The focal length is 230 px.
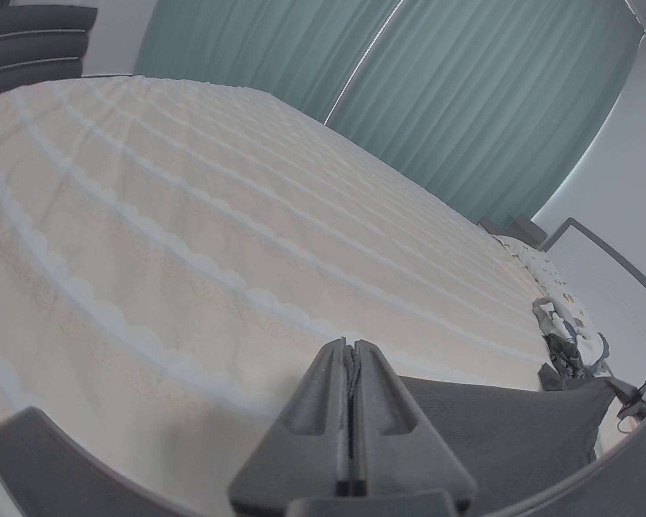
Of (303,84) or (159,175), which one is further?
(303,84)

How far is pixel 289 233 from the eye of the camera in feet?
0.86

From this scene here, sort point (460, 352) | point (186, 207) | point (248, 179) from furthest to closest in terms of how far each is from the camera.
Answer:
1. point (248, 179)
2. point (460, 352)
3. point (186, 207)

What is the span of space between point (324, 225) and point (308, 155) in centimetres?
28.0

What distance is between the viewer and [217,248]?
198 mm

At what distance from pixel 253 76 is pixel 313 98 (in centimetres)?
44.2

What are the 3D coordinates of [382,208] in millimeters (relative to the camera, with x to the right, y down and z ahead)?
(130, -111, 487)

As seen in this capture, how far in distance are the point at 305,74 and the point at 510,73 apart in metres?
1.30

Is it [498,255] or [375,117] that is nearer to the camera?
[498,255]

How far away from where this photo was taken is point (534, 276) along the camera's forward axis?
0.84 metres

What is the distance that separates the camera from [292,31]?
3.197 feet

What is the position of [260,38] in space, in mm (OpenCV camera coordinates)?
(-438, -1336, 1024)

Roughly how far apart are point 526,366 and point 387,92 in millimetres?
1436

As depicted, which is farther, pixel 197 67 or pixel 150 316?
pixel 197 67

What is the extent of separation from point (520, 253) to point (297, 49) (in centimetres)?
176.8

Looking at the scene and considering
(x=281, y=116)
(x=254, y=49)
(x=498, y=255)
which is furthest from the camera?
(x=254, y=49)

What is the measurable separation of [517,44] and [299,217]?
68.47 inches

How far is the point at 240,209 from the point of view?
0.818 feet

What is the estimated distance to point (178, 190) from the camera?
0.22 metres

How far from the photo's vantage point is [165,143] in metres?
0.26

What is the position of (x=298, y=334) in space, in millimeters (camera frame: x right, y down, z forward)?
(-20, 60, 180)

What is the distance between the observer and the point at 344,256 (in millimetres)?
286

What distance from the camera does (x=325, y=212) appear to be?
341 millimetres
